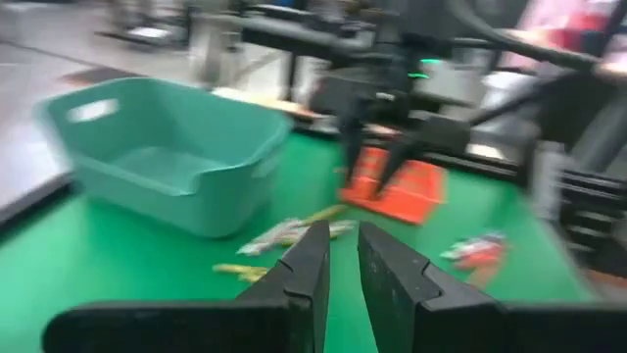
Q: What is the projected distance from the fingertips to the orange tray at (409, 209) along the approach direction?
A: 0.334 m
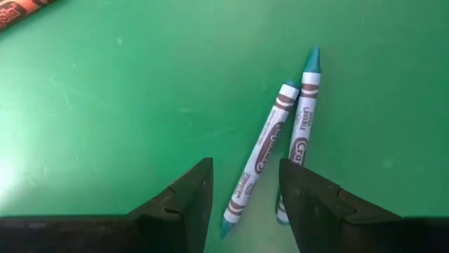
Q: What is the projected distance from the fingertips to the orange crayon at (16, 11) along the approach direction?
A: 0.024 m
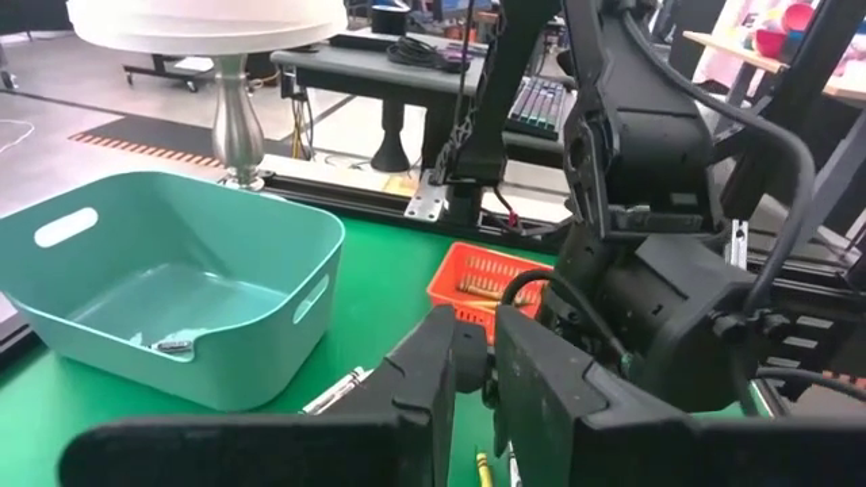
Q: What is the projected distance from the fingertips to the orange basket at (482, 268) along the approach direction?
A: 0.411 m
